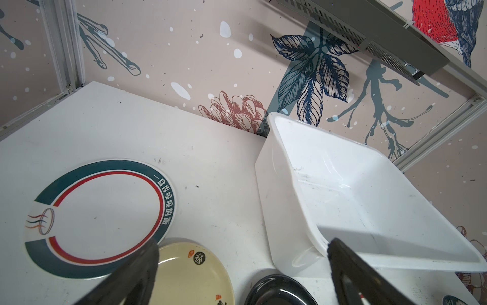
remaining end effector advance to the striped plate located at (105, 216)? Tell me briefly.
Looks like 0.134m.
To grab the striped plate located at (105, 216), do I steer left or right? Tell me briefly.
The striped plate located at (105, 216)? left.
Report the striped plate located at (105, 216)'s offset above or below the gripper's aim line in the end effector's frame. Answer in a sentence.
The gripper should go 0.118m down.
